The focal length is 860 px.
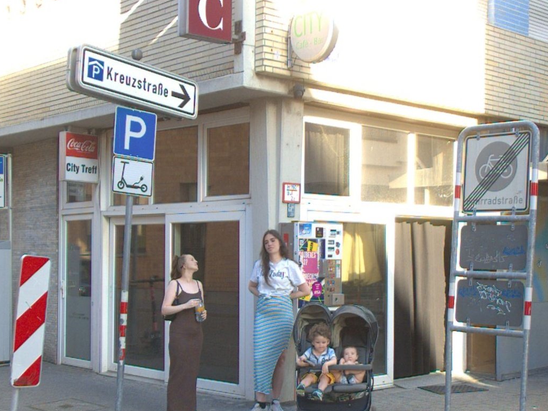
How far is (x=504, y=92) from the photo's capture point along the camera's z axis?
11.1 metres

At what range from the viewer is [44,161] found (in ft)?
41.1

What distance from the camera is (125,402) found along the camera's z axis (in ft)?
30.9

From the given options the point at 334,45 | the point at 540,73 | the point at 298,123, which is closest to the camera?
the point at 334,45

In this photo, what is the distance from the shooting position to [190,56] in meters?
9.72

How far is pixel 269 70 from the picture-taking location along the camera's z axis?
8.44 m

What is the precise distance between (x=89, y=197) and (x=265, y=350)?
5961mm

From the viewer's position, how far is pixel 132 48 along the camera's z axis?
10633mm

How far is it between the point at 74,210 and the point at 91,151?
106cm

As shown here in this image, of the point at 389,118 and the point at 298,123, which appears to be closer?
the point at 298,123

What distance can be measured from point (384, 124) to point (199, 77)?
2.30m

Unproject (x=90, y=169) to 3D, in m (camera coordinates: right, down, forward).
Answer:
(-2.37, -0.44, 11.23)

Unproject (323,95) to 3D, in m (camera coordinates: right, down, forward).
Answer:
(0.52, -1.10, 9.10)

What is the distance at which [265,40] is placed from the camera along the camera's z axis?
852 centimetres

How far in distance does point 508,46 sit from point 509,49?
5 cm

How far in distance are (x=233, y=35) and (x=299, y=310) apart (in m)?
2.80

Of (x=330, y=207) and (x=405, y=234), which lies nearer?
(x=330, y=207)

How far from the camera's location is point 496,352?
11.0m

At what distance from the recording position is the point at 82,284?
13.1 meters

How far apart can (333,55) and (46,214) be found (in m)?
5.41

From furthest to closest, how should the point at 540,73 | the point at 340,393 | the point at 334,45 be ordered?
the point at 540,73
the point at 334,45
the point at 340,393

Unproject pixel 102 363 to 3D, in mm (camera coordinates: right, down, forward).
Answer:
(-2249, 1972, 11230)
